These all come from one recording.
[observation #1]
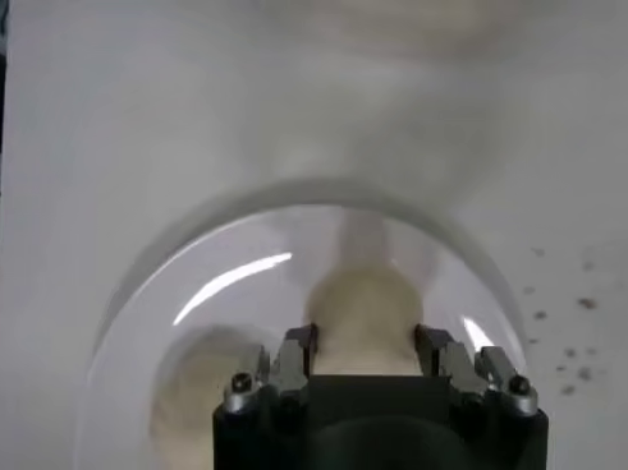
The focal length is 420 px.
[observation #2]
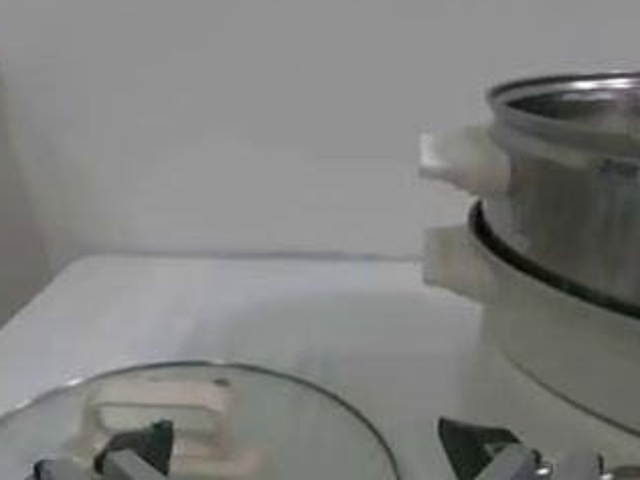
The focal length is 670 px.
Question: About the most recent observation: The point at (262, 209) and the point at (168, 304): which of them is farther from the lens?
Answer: The point at (262, 209)

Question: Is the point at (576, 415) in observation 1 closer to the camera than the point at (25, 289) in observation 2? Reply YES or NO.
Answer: YES

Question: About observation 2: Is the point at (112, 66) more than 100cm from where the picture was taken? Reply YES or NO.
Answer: NO

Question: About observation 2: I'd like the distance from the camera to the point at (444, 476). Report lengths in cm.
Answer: Approx. 40.8cm

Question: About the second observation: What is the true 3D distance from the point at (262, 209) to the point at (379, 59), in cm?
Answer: Approx. 19.9cm

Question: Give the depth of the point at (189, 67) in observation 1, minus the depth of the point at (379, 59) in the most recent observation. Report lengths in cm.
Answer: -34.1cm

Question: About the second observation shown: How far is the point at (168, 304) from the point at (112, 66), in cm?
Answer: Approx. 26.5cm

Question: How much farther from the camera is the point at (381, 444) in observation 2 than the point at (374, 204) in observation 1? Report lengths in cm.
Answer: 9.2cm

